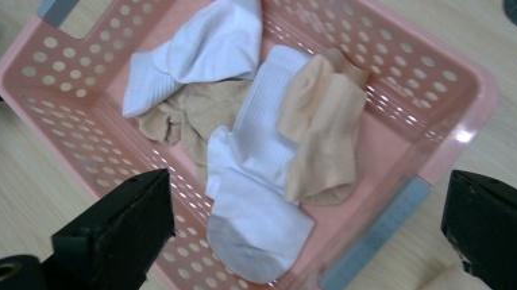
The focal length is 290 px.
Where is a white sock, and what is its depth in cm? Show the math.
Position in the image: (259, 228)
Edge pixels: (212, 211), (298, 254)
Size in the image = sqrt((298 - 212)^2 + (254 - 211)^2) = 96 px
Actual size ≈ 7.8 cm
Distance = focal length * actual size / size in the image = 290 * 7.8 / 96 = 23.6 cm
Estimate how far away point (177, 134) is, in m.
0.270
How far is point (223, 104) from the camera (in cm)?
24.8
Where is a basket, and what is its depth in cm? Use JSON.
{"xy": [61, 77], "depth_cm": 26.0}
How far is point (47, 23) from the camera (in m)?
0.228
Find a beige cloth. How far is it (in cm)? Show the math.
Position in the image: (325, 97)
Edge pixels: (313, 202), (326, 52)
Size in the image = sqrt((326 - 313)^2 + (202 - 52)^2) = 151 px
Actual size ≈ 12.1 cm
Distance = focal length * actual size / size in the image = 290 * 12.1 / 151 = 23.2 cm
